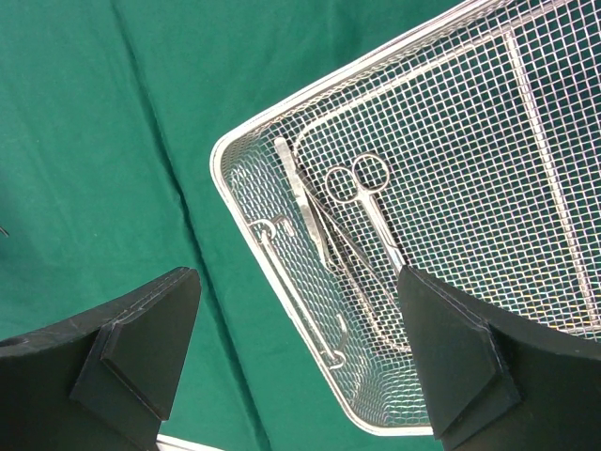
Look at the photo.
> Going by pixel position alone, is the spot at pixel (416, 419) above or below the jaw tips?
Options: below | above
below
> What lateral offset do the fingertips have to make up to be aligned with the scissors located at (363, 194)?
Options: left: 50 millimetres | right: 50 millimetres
right: 50 millimetres
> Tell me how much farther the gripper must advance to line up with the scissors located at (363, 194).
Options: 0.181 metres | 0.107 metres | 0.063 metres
0.107 metres
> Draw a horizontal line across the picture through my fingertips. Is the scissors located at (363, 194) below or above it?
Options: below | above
above
